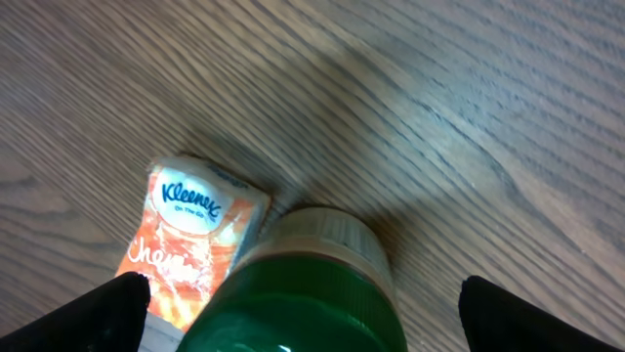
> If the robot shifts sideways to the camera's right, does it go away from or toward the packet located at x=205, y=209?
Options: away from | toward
away from
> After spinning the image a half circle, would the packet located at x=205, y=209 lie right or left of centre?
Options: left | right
right
